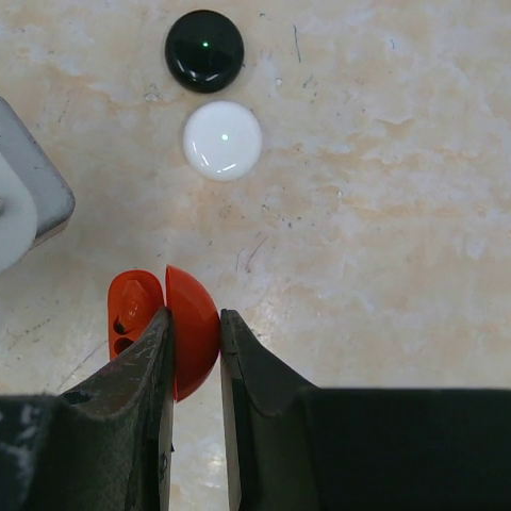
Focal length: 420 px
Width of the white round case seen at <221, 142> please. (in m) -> 0.048
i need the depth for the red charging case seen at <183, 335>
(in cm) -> 13.4
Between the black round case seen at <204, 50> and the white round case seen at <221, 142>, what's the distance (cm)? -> 5.5
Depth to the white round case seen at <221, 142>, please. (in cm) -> 25.3
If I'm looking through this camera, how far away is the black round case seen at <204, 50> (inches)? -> 9.8
